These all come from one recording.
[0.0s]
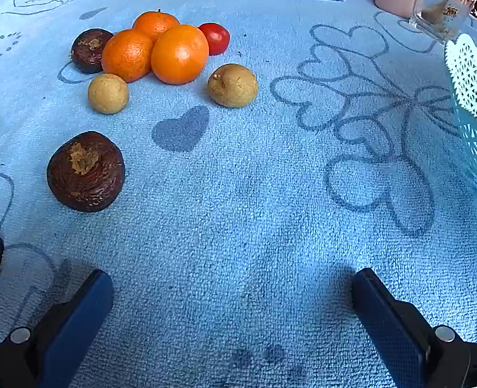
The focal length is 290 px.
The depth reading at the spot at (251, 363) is 91 mm.
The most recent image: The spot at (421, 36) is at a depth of 239 mm.
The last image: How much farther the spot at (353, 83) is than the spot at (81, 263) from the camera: 70 mm.
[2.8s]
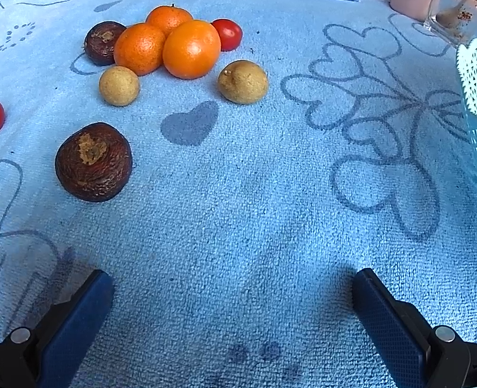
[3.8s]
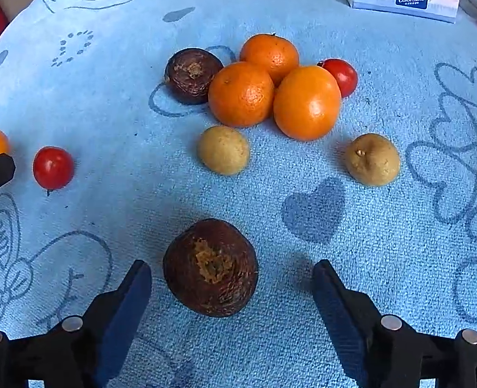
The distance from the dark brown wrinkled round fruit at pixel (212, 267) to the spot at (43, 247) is 115 mm.
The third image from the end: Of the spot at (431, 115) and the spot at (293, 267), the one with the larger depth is the spot at (431, 115).
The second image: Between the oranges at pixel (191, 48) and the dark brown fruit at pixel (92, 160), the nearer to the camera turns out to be the dark brown fruit.
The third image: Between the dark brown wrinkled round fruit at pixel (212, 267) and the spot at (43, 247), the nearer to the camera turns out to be the dark brown wrinkled round fruit at pixel (212, 267).
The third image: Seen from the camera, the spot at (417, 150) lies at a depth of 147 mm.
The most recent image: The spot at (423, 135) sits 151 mm from the camera.
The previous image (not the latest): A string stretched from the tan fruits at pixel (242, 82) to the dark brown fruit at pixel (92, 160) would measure 88 mm.
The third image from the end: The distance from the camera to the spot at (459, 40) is 137 mm.
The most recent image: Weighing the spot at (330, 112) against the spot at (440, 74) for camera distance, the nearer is the spot at (330, 112).
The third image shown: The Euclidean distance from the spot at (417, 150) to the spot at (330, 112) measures 59 mm.
